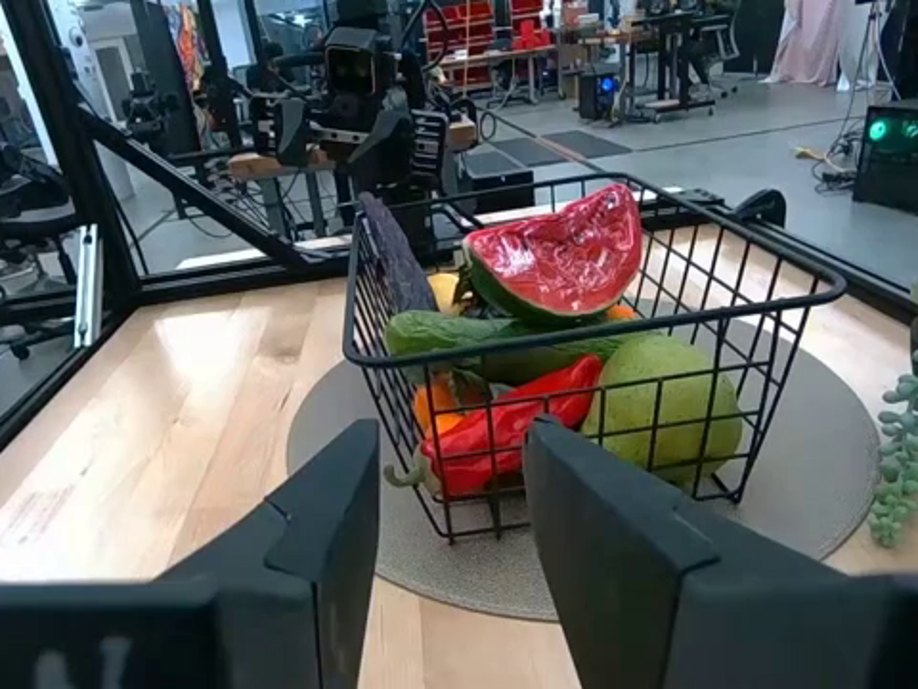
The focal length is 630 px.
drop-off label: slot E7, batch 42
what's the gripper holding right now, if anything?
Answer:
nothing
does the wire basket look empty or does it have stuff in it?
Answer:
it's full of fruit and veg.
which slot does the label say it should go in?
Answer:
slot E7
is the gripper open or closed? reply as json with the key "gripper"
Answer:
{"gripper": "open"}
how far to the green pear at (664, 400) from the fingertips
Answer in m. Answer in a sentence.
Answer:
The straight-line distance between the gripper tips and the green pear at (664, 400) is 0.241 meters.
